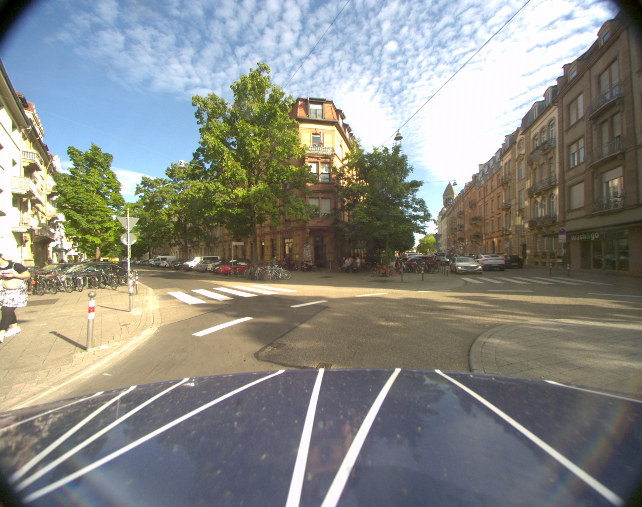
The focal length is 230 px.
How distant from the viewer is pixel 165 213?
30853 mm

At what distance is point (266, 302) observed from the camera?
27.5ft

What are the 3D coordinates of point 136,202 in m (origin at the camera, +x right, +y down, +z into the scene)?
(-50.16, -14.29, 60.79)

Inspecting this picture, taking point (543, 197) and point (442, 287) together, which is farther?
point (543, 197)

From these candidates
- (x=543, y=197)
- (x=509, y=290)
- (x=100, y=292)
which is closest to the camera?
(x=509, y=290)

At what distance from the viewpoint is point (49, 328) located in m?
5.52

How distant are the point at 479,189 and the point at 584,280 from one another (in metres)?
37.2

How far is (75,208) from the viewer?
812 inches

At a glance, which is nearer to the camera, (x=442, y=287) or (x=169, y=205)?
(x=442, y=287)

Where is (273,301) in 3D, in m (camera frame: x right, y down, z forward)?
(-1.86, 1.74, 8.56)

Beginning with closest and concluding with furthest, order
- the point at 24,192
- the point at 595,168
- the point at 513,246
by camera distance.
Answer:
the point at 595,168 < the point at 24,192 < the point at 513,246

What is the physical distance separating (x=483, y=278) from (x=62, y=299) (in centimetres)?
2263

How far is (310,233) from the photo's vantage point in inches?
927

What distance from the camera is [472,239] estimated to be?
158 ft

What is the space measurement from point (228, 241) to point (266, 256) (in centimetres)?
1211

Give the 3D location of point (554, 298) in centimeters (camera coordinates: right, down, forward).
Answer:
(836, 152, 811)

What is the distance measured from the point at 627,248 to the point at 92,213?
133 feet

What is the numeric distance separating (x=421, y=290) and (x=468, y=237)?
52904 millimetres

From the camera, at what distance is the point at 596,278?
43.3ft

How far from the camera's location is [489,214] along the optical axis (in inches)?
1533

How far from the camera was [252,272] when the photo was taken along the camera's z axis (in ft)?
57.0

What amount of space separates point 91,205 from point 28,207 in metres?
9.32

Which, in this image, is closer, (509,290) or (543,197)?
(509,290)
